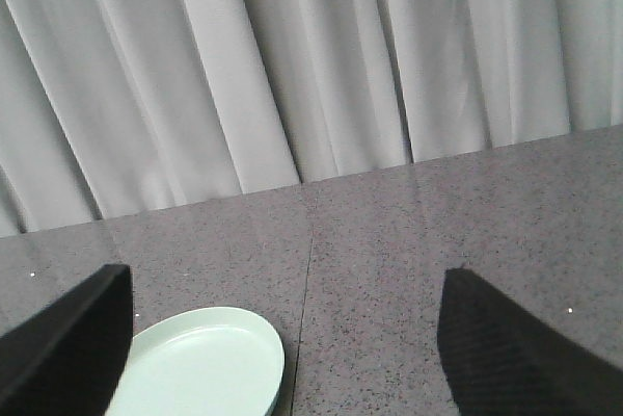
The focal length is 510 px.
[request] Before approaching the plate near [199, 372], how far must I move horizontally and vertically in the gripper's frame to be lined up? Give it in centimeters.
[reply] Shift 7.9 cm left and 26.2 cm down.
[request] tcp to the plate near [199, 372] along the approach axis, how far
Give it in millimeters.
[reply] 267 mm or so.
